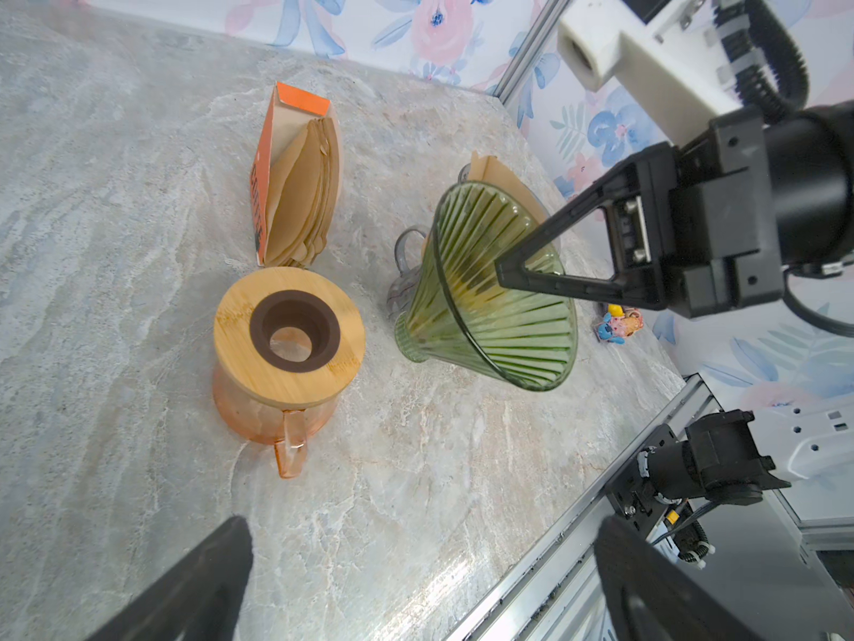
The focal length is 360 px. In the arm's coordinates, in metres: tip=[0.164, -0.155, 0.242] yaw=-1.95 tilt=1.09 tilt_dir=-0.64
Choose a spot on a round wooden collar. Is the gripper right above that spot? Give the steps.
Round wooden collar: pixel (284, 297)
Going straight down, the gripper lands at: (284, 559)
Offset right in the image ≈ -0.045 m
Offset up in the image ≈ 0.148 m
Image right, in the arm's axes = (cos(yaw), sin(yaw)) = (cos(-1.95), sin(-1.95)) = (-0.370, -0.929)
Image up, in the arm's axes = (-sin(yaw), cos(yaw)) = (0.929, -0.370)
Move = offset right × image right + offset up × image up = -0.045 × (-0.370, -0.929) + 0.148 × (0.929, -0.370) = (0.154, -0.013) m
New position = tip + move = (0.164, -0.155) + (0.154, -0.013) = (0.318, -0.168) m
Length of the move = √(0.154² + (-0.013)²) = 0.155 m
Lined up (within 0.02 m)? 0.155 ≥ 0.02, so no
